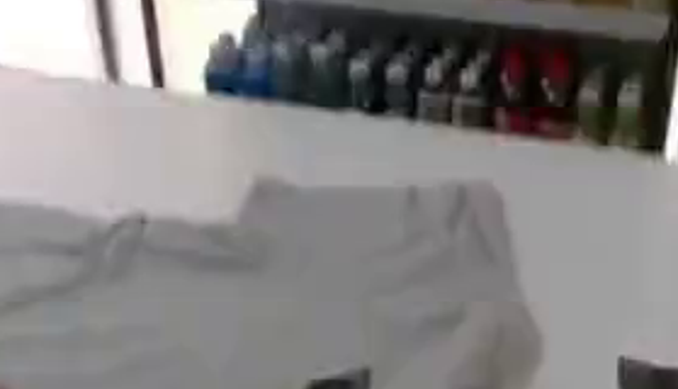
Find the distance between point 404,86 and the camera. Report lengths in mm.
1478 millimetres

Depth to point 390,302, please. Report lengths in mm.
456 millimetres

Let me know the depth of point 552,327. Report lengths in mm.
427 millimetres

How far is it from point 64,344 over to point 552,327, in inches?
10.0 inches

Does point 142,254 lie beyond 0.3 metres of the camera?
yes

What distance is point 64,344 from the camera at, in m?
0.439 metres

